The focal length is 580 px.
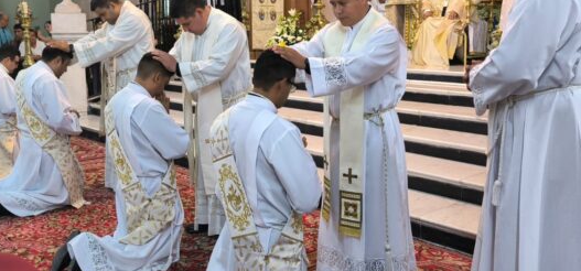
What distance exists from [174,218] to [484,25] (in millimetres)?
7813

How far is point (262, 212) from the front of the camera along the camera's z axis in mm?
2627

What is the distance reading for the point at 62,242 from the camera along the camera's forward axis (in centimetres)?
442

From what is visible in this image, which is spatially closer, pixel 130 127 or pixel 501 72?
pixel 501 72

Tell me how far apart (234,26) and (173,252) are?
1.67 meters

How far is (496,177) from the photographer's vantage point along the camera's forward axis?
256 cm

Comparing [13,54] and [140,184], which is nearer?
[140,184]

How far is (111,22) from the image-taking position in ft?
18.6

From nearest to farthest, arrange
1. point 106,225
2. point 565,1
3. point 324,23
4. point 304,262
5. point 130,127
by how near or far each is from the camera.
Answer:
1. point 565,1
2. point 304,262
3. point 130,127
4. point 106,225
5. point 324,23

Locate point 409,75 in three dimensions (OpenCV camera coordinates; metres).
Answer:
(1.72, -0.87, 8.43)

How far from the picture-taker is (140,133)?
3621 mm

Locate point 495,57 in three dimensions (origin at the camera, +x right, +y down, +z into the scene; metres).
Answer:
(0.80, -0.31, 2.29)

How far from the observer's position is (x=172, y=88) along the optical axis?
10261 mm

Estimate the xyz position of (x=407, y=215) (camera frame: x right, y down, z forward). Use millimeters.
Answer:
(680, 465, 3417)

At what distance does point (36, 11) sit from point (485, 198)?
17459 mm

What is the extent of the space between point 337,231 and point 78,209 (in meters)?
2.88

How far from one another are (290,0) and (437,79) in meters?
3.31

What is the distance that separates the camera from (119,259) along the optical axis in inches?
144

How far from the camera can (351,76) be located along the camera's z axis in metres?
3.13

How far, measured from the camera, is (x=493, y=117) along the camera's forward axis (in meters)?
2.59

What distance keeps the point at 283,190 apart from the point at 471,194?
2.59m

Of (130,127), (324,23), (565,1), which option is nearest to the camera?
(565,1)

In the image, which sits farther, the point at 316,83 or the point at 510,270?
the point at 316,83
